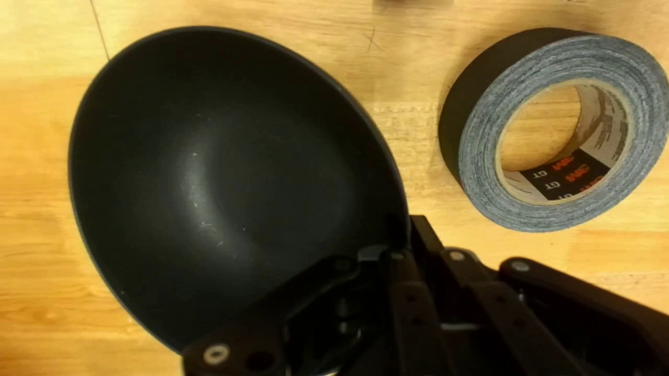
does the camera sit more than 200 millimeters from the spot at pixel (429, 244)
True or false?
False

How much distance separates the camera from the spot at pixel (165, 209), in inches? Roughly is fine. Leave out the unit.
8

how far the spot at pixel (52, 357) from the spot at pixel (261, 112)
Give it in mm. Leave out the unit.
385

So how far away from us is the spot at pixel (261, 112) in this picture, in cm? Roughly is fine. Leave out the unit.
18

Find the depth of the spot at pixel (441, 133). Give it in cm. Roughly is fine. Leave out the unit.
27

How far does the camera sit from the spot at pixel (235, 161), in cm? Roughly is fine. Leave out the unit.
20

